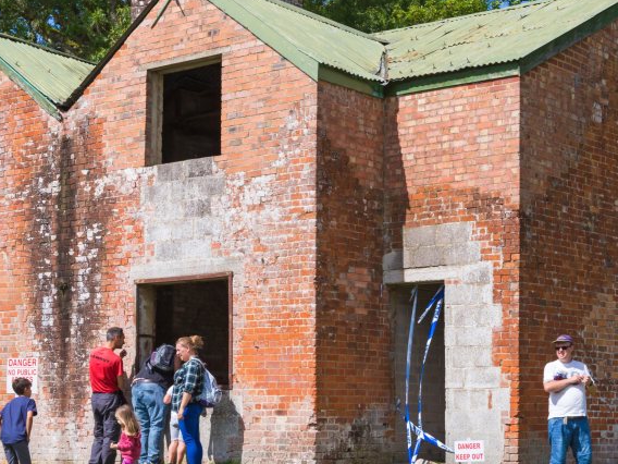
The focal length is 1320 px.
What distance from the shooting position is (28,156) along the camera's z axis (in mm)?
17485

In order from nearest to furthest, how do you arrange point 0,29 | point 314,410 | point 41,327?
point 314,410, point 41,327, point 0,29

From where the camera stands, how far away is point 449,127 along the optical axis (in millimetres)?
15066

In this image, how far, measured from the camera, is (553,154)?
49.2 ft

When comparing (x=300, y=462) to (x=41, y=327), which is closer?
(x=300, y=462)

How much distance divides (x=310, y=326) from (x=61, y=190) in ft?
14.6

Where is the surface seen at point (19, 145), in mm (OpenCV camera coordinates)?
(-3854, -1151, 17629)

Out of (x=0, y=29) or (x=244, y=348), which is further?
(x=0, y=29)

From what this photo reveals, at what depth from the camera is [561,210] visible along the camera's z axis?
49.4 feet

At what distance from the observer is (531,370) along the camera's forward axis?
14338 millimetres

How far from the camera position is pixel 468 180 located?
48.7 ft

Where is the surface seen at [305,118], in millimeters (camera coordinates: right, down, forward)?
(-42, -1273, 14740)

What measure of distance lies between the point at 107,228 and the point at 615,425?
21.9 ft

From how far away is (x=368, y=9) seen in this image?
31.9 meters

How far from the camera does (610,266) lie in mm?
15754

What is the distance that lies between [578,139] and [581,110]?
0.38 meters

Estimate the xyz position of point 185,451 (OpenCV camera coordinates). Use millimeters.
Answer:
(-1371, 2437, 14709)

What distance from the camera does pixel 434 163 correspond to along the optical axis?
1515cm

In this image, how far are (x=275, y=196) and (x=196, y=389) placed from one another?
235cm

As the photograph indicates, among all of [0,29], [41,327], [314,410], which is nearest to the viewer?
[314,410]

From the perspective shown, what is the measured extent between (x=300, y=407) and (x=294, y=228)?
6.50ft

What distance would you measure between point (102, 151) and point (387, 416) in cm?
494
